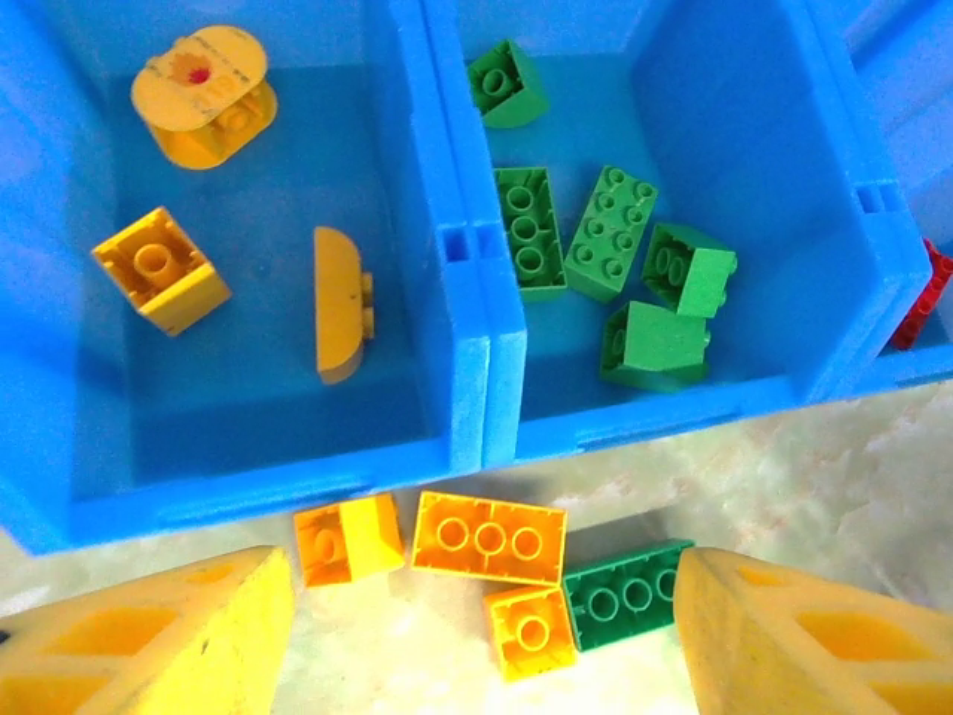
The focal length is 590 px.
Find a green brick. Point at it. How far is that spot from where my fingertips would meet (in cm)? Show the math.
Where the fingertips would meet: pixel (483, 540), depth ≈ 9.5 cm
Green brick: pixel (626, 595), depth ≈ 25.7 cm
Forward = object depth − fingertip depth = 25.7 − 9.5 = 16.2 cm
Right of the fingertips ≈ 6.5 cm
Down from the fingertips ≈ 7.5 cm
Straight-line distance = √(forward² + right² + down²) = √(16.2² + 6.5² + 7.5²) = 19.0 cm
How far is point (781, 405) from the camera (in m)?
0.247
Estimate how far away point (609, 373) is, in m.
0.280
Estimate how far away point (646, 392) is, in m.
0.291
